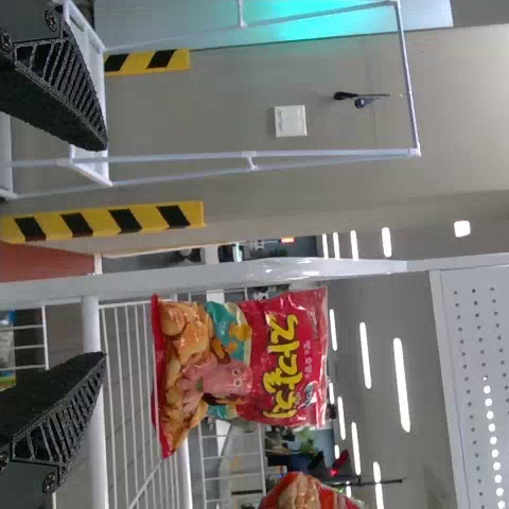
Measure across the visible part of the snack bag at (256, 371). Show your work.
Real size: about 20.2 cm
Opposite edges: (158, 376), (325, 368)
Apparent size = sqrt((325 - 158)^2 + (376 - 368)^2) = 167 px
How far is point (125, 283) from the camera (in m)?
0.29
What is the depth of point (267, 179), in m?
1.58
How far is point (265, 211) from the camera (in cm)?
157.6
